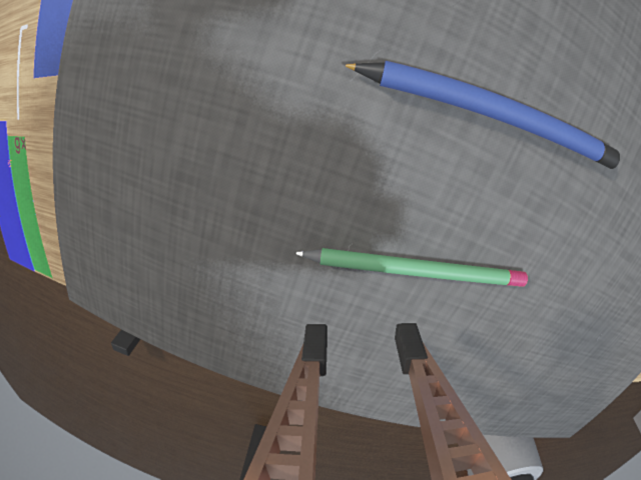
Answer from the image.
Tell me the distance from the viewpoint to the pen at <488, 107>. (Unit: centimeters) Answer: 10.6 cm.
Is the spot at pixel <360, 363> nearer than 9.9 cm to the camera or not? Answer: no
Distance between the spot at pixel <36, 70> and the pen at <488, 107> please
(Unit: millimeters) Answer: Somewhere around 253 mm.
